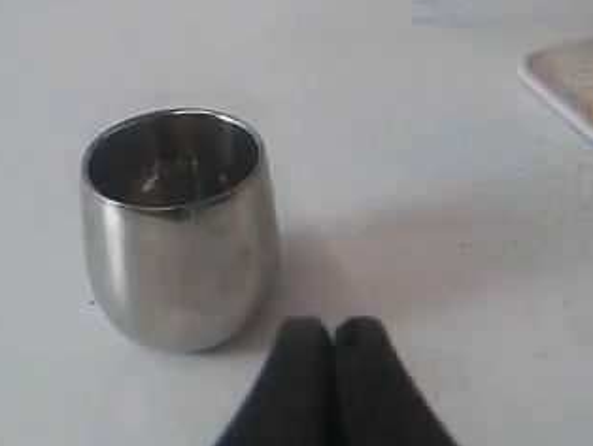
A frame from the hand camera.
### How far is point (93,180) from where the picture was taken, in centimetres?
34.1cm

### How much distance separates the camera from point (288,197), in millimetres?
441mm

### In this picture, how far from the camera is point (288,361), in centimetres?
10.4cm

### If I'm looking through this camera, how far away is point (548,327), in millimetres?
364mm

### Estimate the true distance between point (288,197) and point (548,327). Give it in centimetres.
13.8cm

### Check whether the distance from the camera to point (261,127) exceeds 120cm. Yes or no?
No

